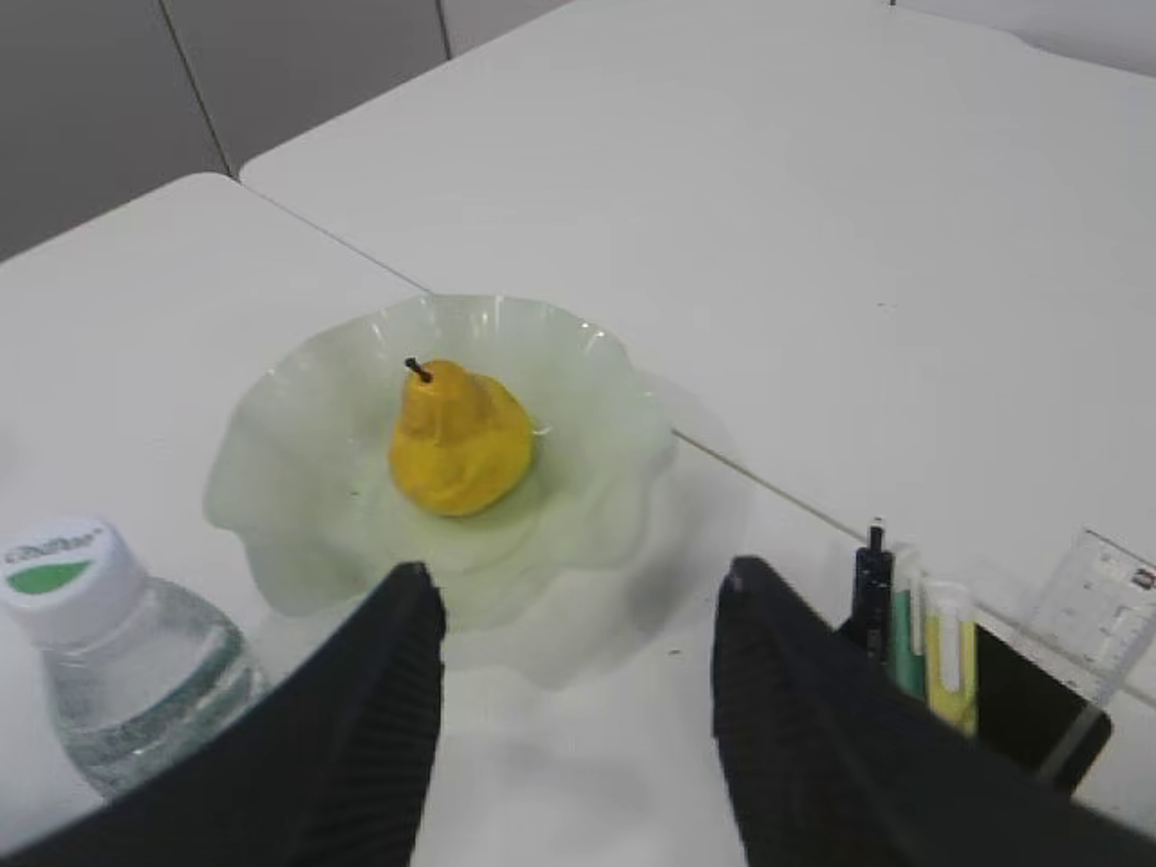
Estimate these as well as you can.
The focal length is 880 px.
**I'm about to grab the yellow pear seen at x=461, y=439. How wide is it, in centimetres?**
7 centimetres

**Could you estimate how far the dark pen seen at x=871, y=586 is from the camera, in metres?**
0.28 metres

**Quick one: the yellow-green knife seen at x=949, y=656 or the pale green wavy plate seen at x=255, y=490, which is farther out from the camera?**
the pale green wavy plate

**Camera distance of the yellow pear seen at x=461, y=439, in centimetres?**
42 centimetres

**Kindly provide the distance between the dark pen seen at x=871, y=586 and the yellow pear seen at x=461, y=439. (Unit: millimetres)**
209 millimetres

